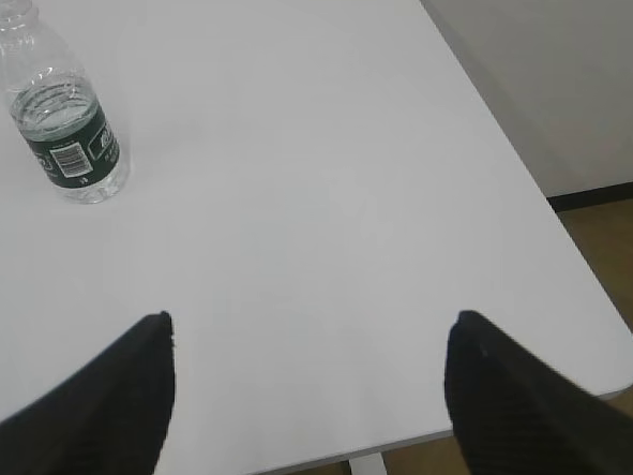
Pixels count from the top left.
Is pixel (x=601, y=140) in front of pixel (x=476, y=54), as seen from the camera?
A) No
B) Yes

A

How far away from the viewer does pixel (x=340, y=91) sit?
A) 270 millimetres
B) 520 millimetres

B

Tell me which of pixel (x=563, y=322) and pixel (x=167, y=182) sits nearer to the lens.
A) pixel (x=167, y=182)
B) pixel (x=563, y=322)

B

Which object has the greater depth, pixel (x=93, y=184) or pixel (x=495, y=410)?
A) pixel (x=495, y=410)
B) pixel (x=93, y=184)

B

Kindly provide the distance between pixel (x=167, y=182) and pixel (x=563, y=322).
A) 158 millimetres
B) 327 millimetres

B

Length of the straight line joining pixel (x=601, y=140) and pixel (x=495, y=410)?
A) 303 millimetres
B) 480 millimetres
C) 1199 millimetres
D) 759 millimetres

C

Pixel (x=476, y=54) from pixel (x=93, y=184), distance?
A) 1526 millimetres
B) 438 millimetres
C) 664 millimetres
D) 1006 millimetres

C

